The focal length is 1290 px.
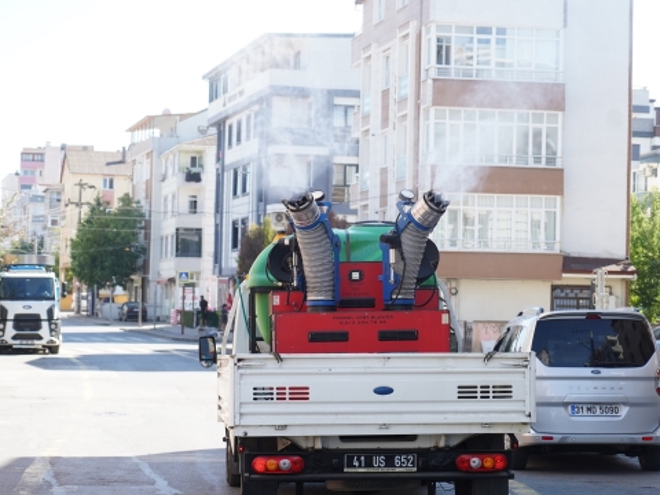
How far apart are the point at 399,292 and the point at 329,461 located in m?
1.89

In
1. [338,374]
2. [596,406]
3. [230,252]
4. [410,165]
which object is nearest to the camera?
[338,374]

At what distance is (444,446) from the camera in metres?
9.67

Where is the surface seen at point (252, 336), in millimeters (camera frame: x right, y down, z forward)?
(-679, 775, 11262)

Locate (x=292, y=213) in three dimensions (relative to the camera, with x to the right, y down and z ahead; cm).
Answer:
(-29, -26, 996)

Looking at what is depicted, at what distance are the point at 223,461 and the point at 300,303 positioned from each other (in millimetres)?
3904

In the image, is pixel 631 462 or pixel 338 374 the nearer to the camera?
pixel 338 374

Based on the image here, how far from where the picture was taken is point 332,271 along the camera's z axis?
35.0 feet

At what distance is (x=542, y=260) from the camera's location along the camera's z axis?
4304 cm

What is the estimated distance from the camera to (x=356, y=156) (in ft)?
163

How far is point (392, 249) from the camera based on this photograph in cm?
1084

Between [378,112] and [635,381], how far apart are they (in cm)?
3230

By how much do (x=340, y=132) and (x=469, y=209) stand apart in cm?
561

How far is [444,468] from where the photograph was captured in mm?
9583

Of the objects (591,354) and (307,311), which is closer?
(307,311)

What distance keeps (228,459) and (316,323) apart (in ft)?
7.47

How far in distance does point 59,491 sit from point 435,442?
148 inches

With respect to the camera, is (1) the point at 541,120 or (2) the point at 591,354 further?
(1) the point at 541,120

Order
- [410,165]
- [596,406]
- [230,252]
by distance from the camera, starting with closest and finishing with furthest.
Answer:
[596,406] < [410,165] < [230,252]

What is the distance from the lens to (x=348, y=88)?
45274 millimetres

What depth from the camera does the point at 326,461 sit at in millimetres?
9525

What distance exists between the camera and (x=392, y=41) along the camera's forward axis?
145ft

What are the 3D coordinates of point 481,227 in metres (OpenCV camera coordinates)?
(4.93, -0.65, 41.96)
